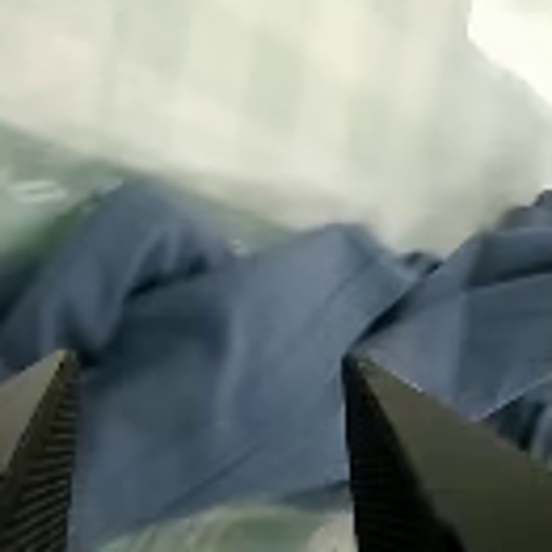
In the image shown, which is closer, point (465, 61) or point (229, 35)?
point (229, 35)

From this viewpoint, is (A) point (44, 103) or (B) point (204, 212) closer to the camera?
(A) point (44, 103)

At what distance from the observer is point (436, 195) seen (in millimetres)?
553

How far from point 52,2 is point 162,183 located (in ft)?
0.27

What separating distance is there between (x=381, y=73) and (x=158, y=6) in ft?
0.53

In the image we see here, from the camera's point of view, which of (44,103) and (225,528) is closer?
(44,103)

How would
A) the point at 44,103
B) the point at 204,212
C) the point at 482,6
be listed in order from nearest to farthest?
the point at 44,103
the point at 204,212
the point at 482,6

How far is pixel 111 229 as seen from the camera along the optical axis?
1.142 feet

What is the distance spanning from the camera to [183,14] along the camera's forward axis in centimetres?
38.2

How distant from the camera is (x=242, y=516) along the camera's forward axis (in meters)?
0.44

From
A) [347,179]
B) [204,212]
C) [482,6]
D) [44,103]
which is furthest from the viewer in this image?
[482,6]

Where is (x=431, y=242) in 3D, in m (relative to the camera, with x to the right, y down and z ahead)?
(0.084, -0.018, 0.554)

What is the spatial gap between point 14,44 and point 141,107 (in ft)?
0.20

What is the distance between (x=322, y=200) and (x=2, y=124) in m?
0.18

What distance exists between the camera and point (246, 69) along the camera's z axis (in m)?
0.42

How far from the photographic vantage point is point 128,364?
1.128 ft

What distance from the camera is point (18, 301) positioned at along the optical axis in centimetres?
32.9

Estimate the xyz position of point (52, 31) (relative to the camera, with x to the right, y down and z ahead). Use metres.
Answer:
(-0.074, -0.082, 0.332)

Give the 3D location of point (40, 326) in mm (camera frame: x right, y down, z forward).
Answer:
(-76, 16, 325)

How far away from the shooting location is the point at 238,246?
421 millimetres

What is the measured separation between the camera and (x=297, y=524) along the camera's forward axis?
0.47 meters

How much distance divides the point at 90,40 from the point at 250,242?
0.12 meters

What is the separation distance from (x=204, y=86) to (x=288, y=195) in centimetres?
7.3
